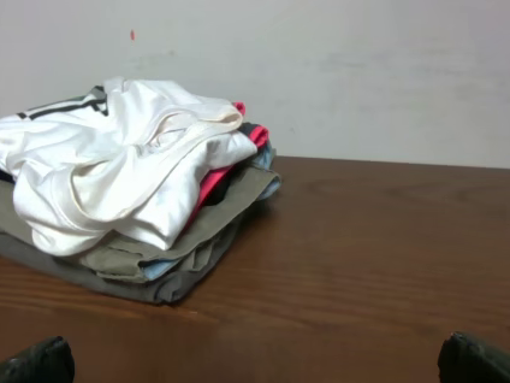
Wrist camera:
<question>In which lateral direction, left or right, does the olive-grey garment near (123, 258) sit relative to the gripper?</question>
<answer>Left.</answer>
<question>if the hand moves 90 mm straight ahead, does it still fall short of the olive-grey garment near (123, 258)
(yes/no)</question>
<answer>Yes.</answer>
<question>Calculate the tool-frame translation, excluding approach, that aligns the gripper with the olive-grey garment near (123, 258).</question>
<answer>101 mm to the left, then 85 mm down.</answer>
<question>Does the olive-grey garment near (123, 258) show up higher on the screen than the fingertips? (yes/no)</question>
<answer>Yes.</answer>
